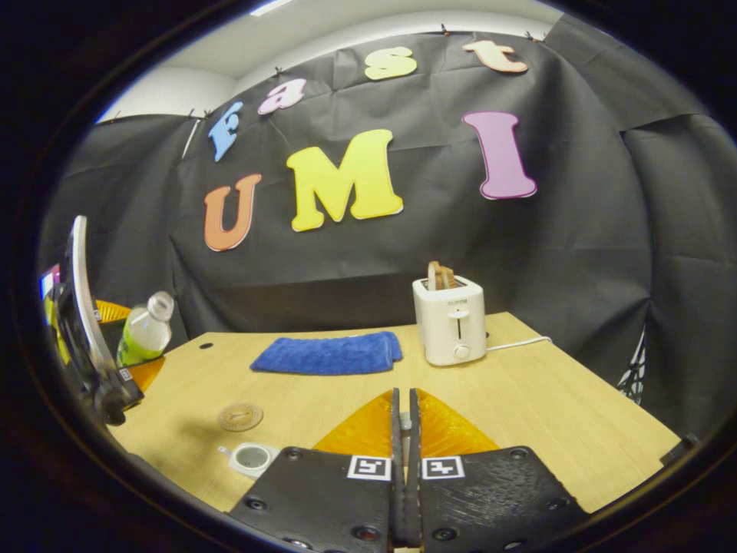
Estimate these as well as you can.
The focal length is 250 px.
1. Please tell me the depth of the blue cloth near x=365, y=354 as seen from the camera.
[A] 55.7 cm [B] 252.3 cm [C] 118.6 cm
A
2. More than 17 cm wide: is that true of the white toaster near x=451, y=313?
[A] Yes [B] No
B
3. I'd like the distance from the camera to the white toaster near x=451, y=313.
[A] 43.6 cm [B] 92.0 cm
A
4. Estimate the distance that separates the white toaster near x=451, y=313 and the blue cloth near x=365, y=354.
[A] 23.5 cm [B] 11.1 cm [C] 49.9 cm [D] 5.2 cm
A
